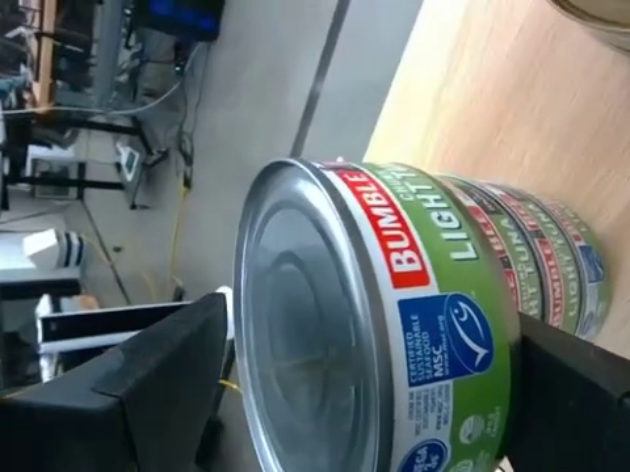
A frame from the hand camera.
farther from camera (the spot at pixel [483, 316] vs the spot at pixel [201, 76]): spot at pixel [201, 76]
the spot at pixel [16, 282] ↔ the spot at pixel [483, 316] distance (metres): 5.85
the spot at pixel [617, 206] depth from viewpoint (metres): 0.16
the spot at pixel [16, 282] depth (from camera) (metres): 4.77
real distance the spot at pixel [201, 76] to the spot at pixel [74, 76] (metres): 0.77
the spot at pixel [365, 202] z distance from camera (metres): 0.08
spatial distance the spot at pixel [127, 165] to the spot at pixel [365, 202] (metres): 3.61
camera-to-spot at pixel [74, 76] distance (metres): 2.58
